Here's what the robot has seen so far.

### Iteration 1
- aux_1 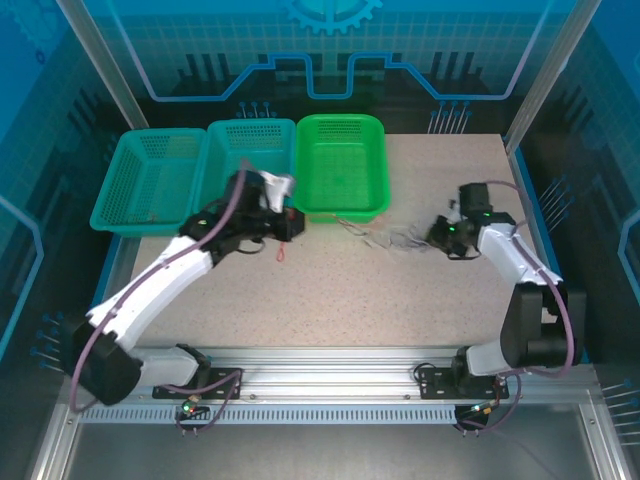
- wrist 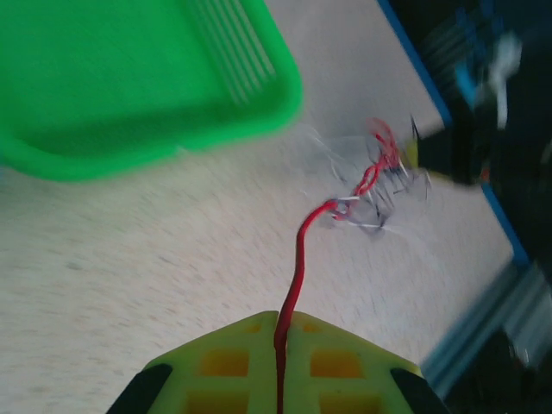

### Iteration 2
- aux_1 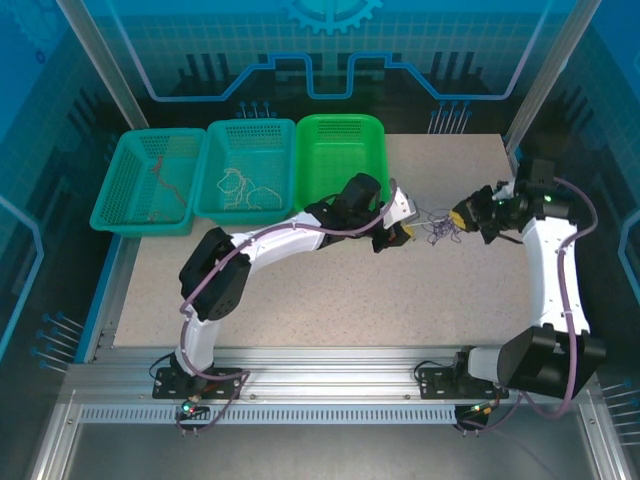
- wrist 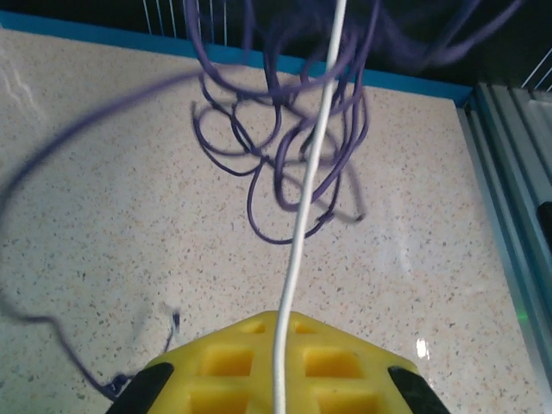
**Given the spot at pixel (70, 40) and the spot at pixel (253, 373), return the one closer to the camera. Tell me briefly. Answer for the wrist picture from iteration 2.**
The spot at pixel (253, 373), it seems.

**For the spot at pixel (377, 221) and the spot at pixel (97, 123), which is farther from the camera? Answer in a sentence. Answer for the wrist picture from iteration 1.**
It's the spot at pixel (377, 221).

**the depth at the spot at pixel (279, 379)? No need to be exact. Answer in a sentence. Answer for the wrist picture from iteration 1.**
The depth is 7 cm.

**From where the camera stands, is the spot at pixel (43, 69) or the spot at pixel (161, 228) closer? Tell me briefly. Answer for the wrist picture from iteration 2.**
The spot at pixel (161, 228).

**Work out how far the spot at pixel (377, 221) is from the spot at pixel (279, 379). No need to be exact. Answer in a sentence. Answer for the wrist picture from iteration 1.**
It comes to 42 cm.

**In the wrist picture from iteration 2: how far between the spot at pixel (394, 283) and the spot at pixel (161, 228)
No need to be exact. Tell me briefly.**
Straight line: 21 cm.

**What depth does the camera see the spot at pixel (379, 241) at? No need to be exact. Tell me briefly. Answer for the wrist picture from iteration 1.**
Roughly 45 cm.

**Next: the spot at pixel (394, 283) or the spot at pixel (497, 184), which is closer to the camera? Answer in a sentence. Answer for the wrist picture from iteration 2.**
Pretty sure it's the spot at pixel (394, 283).

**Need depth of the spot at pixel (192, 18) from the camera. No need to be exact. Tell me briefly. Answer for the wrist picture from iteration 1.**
Around 39 cm.

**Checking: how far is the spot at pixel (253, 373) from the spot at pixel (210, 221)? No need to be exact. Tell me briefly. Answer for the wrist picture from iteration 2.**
Somewhere around 25 cm.

